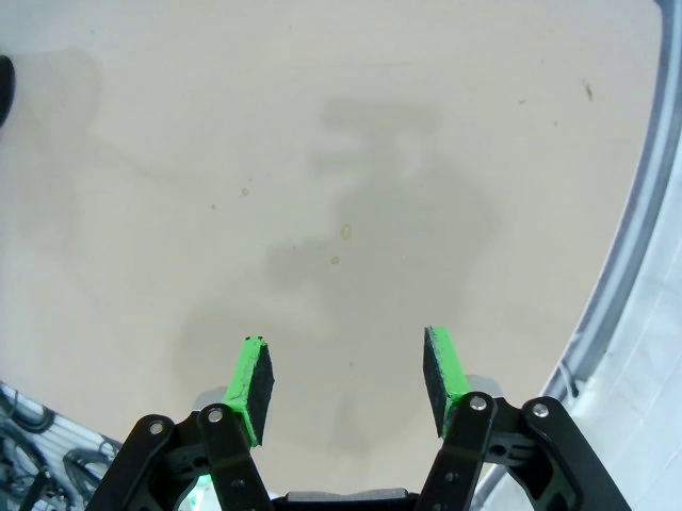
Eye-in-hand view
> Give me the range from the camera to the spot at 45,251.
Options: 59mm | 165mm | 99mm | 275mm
275mm
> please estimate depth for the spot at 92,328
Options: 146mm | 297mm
297mm
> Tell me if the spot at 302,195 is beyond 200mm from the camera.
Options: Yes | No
Yes
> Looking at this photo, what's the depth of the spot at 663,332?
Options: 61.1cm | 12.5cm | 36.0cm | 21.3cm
61.1cm
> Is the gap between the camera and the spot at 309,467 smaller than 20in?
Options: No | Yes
Yes
